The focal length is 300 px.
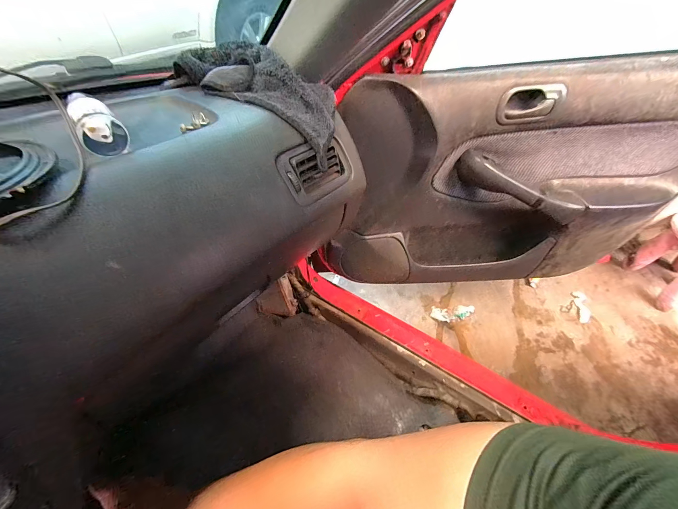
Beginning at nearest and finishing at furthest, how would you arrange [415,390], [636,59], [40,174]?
1. [40,174]
2. [636,59]
3. [415,390]

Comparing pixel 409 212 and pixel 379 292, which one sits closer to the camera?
pixel 409 212

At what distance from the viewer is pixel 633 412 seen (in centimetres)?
89.3

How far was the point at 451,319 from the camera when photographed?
113.5 centimetres

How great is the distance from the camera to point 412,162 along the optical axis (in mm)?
642

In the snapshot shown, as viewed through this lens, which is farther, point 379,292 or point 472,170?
point 379,292

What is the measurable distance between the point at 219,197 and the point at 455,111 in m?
0.475

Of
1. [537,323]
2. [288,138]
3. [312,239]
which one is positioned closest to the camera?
[288,138]

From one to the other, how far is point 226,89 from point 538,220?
0.727 meters

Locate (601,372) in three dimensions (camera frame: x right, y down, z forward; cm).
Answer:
(87.3, 39.1, 98.3)

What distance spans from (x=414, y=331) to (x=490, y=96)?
1.948 ft

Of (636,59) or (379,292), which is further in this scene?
(379,292)

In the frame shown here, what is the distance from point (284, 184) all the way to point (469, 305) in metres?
1.022

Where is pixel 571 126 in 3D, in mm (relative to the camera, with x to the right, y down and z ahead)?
(464, -255, 589)

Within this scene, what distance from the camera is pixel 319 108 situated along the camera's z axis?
421mm

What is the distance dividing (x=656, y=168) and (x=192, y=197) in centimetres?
92.7

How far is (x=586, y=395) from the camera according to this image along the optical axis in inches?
36.73

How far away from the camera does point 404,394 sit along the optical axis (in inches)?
30.51

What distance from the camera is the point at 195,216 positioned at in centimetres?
30.7

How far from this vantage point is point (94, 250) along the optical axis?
252 mm

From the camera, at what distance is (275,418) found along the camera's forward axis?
0.695 meters

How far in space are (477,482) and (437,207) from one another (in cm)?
61.2

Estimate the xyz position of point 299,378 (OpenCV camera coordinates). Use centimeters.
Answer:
(-10.0, 31.7, 75.4)
